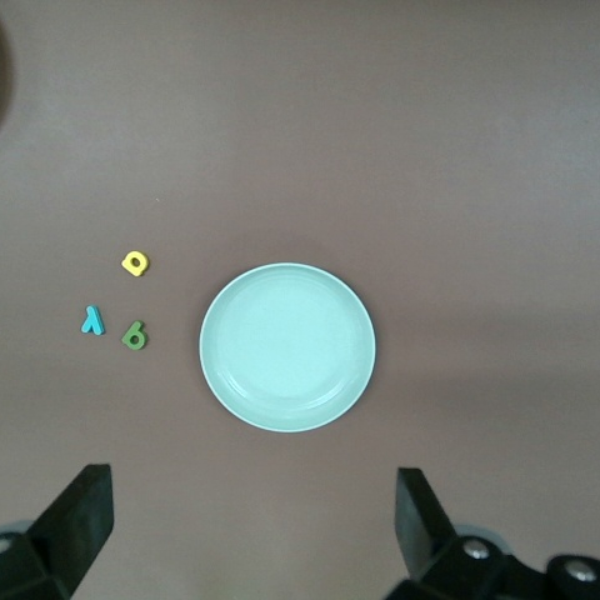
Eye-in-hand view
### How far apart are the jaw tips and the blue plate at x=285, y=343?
roughly 0.403 m

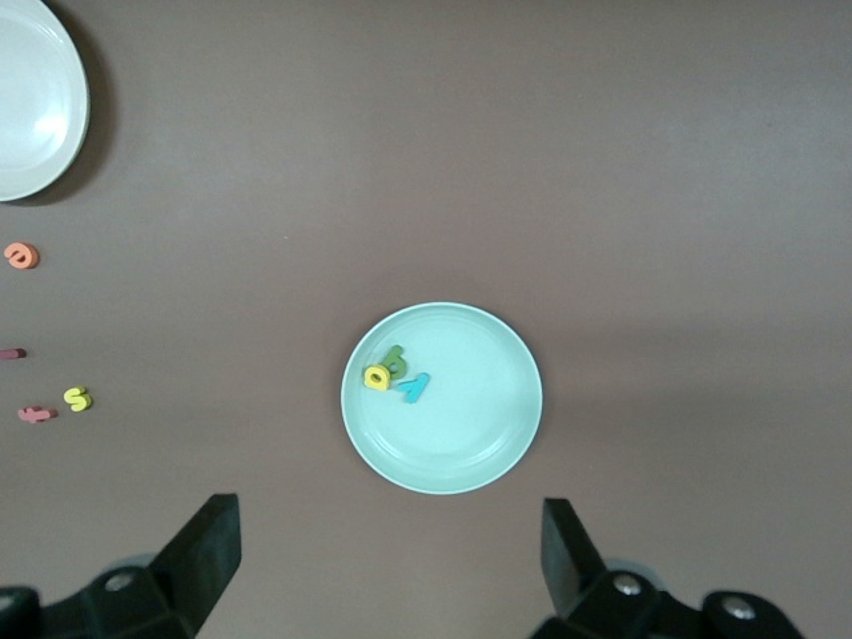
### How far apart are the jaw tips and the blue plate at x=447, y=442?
roughly 0.382 m

